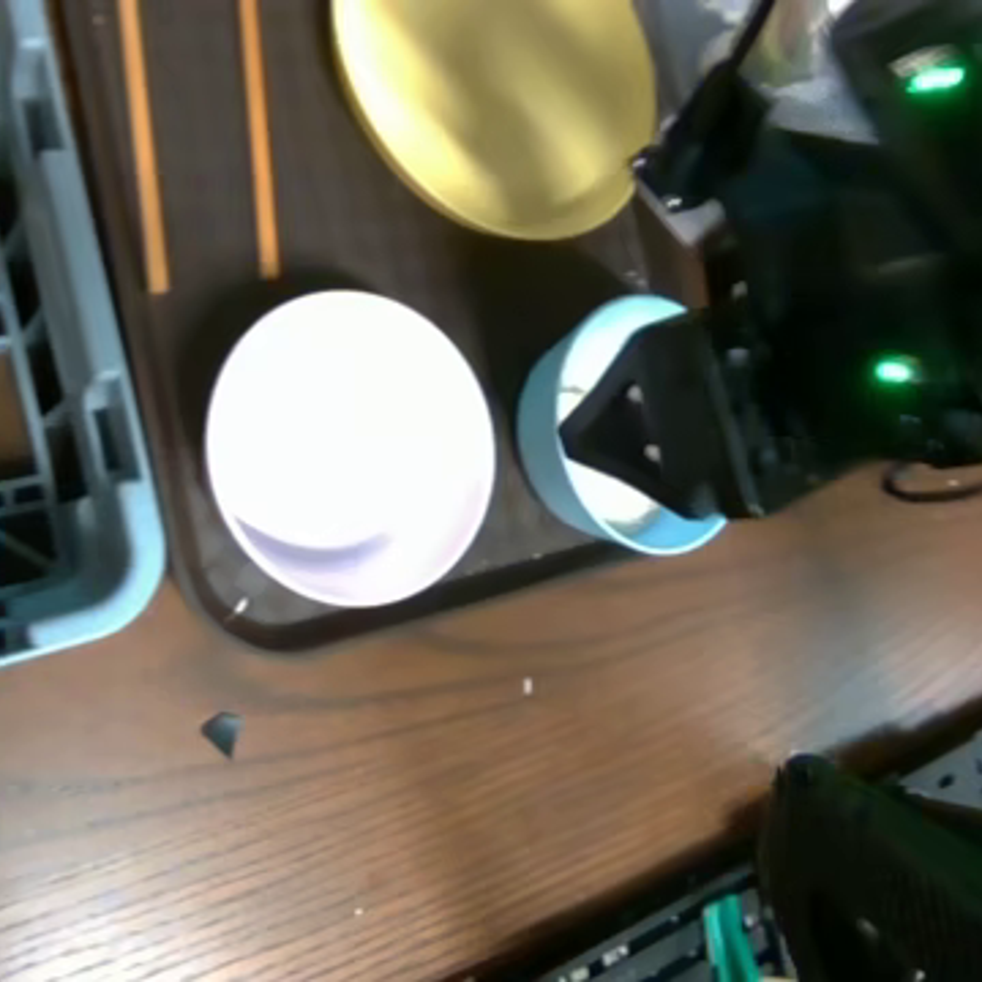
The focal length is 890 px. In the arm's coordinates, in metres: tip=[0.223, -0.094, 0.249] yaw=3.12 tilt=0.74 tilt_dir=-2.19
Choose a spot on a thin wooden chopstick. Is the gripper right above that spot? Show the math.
Thin wooden chopstick: at (151, 241)
Spot straight below the gripper: (32, 664)
Gap right in the image ≈ 0.033 m
Gap up in the image ≈ 0.165 m
Image right, in the arm's axes = (cos(yaw), sin(yaw)) = (cos(3.12), sin(3.12)) = (-1.000, 0.022)
Image up, in the arm's axes = (-sin(yaw), cos(yaw)) = (-0.022, -1.000)
Move = gap right * image right + gap up * image up = 0.033 * (-1.000, 0.022) + 0.165 * (-0.022, -1.000) = (-0.037, -0.164) m
Target = tip + move = (0.223, -0.094) + (-0.037, -0.164) = (0.186, -0.258) m
Distance to move = sqrt((-0.037)^2 + (-0.164)^2) = 0.168 m
Lined up (within 0.02 m)? 0.168 >= 0.02, so no
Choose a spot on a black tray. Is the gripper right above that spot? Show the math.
Black tray: at (503, 290)
Spot straight below the gripper: (32, 664)
Gap right in the image ≈ 0.205 m
Gap up in the image ≈ 0.176 m
Image right, in the arm's axes = (cos(yaw), sin(yaw)) = (cos(3.12), sin(3.12)) = (-1.000, 0.022)
Image up, in the arm's axes = (-sin(yaw), cos(yaw)) = (-0.022, -1.000)
Move = gap right * image right + gap up * image up = 0.205 * (-1.000, 0.022) + 0.176 * (-0.022, -1.000) = (-0.209, -0.171) m
Target = tip + move = (0.223, -0.094) + (-0.209, -0.171) = (0.014, -0.265) m
Distance to move = sqrt((-0.209)^2 + (-0.171)^2) = 0.270 m
Lined up (within 0.02 m)? 0.270 >= 0.02, so no
